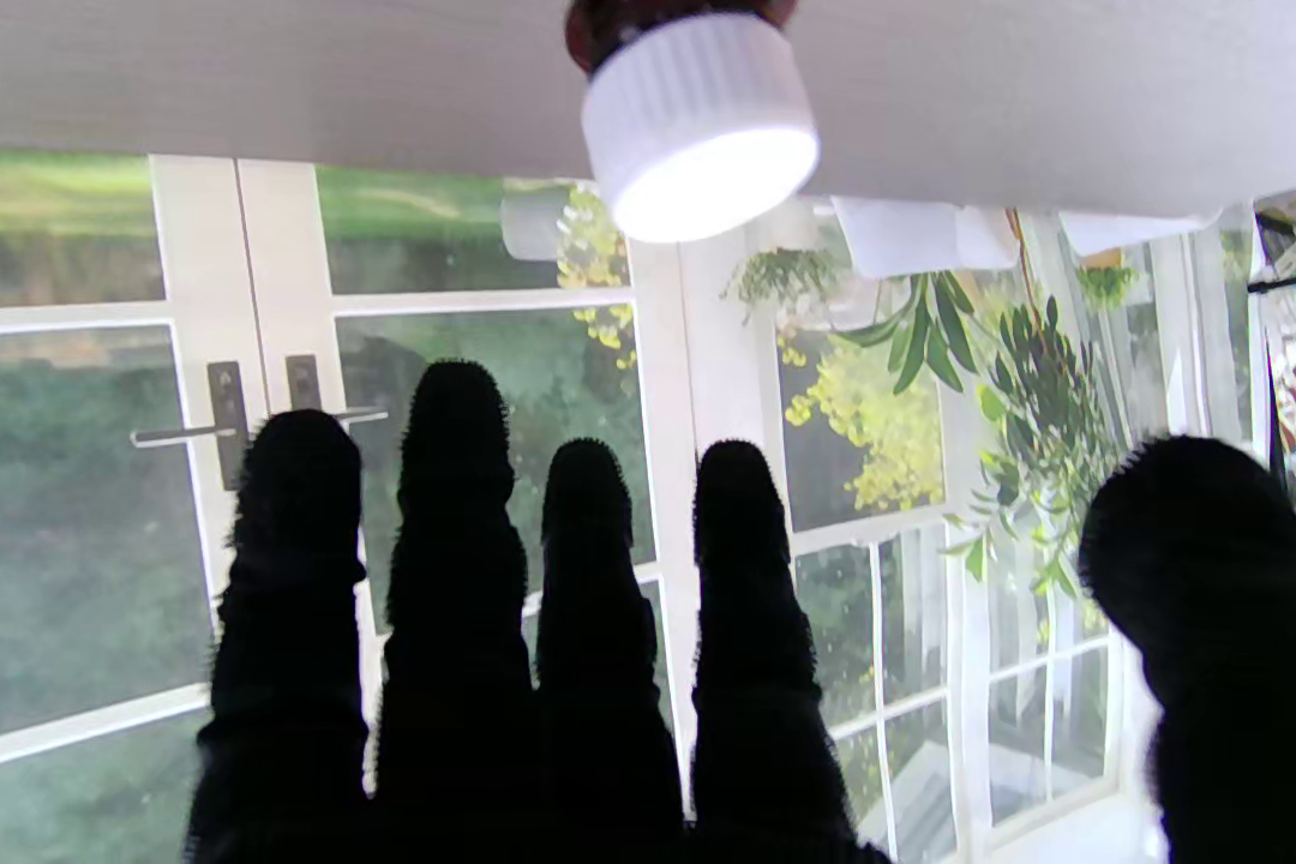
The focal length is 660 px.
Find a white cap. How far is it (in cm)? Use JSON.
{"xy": [694, 125], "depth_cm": 7.9}
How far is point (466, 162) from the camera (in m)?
0.410
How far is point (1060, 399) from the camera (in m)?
0.744
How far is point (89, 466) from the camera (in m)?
0.341
